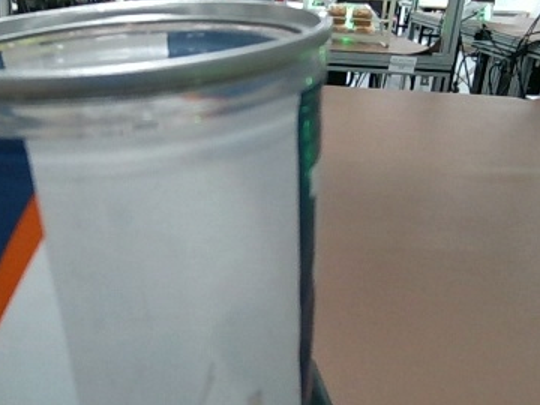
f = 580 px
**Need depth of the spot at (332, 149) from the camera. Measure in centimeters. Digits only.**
80.3

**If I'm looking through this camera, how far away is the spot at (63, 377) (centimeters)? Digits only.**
8.9

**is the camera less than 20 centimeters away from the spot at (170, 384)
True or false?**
True

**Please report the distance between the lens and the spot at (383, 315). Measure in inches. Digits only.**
16.9

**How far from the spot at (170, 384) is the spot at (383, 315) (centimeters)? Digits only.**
35.5

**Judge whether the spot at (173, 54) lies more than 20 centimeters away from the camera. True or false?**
False

